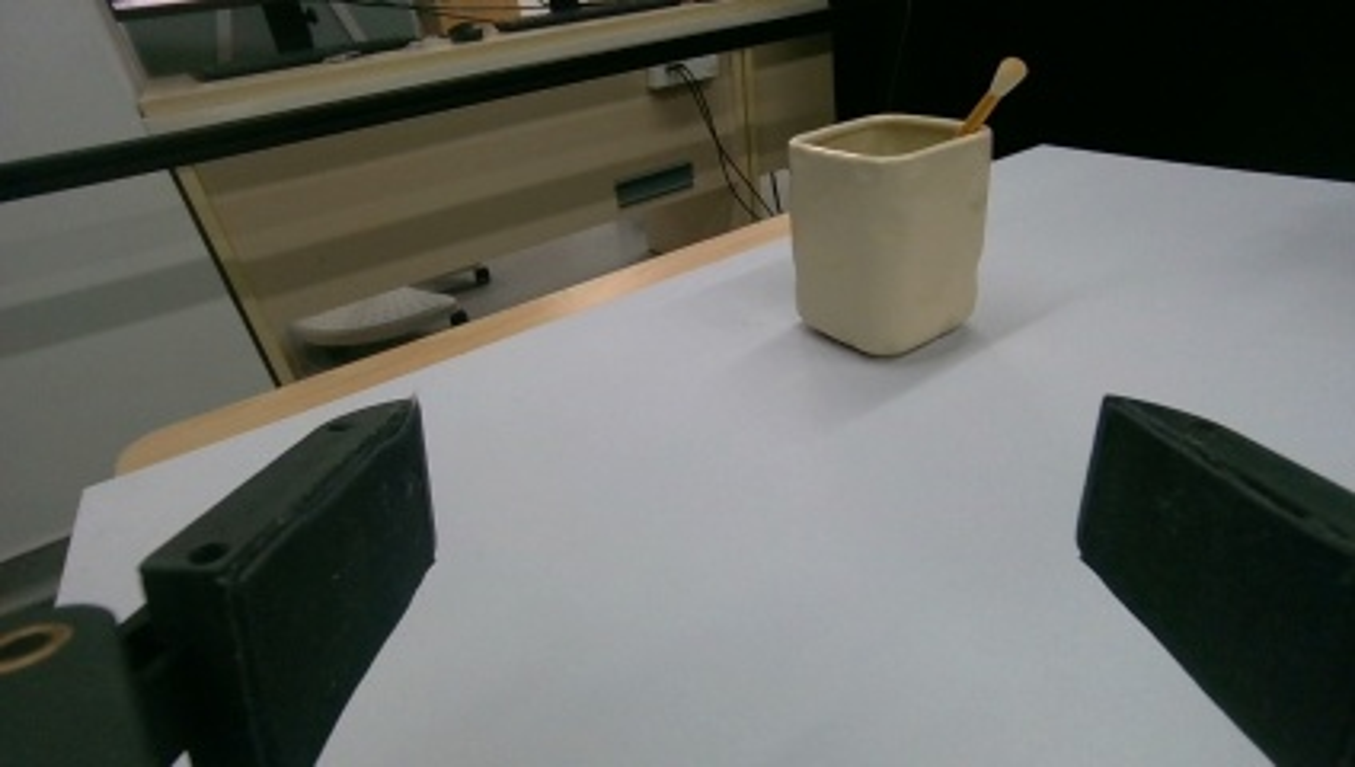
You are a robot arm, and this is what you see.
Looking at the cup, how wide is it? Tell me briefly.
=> Width-wise, the cup comes in at 0.095 m.
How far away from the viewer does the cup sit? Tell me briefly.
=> The estimated depth of the cup from the camera is 0.327 m.
